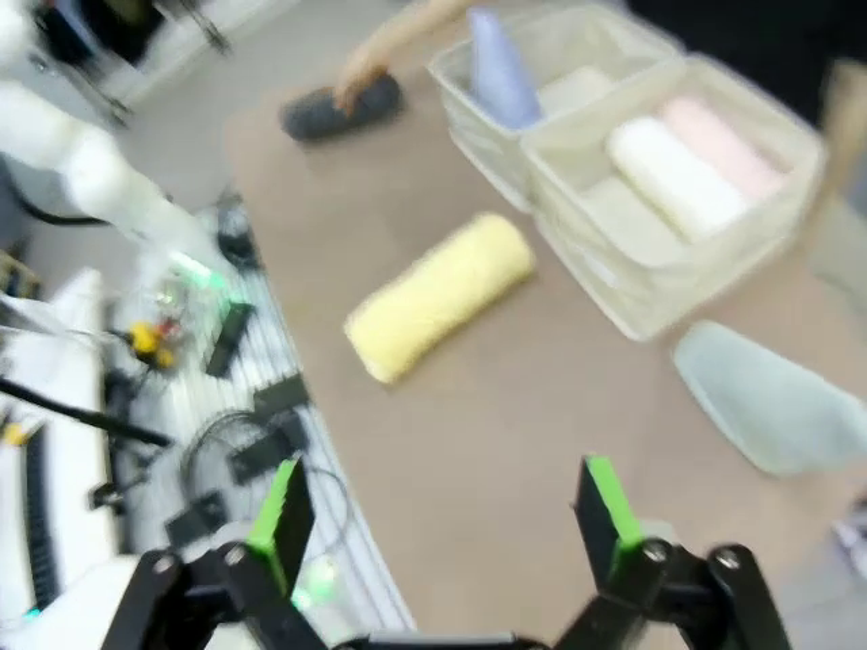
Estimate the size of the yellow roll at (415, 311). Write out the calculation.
Real size ≈ 22.0 cm
Edges: (359, 356), (518, 231)
Size in pixels = √((518 - 359)² + (356 - 231)²) = 202 px
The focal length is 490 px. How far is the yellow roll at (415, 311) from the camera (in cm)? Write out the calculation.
Distance from the camera = focal length × real size / size in pixels = 490 × 22.0 / 202 = 53.4 cm
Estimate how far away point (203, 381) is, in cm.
85.8
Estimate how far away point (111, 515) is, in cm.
73.0
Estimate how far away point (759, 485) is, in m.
0.407
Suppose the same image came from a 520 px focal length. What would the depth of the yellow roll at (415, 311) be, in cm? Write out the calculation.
Distance from the camera = focal length × real size / size in pixels = 520 × 22.0 / 202 = 56.6 cm
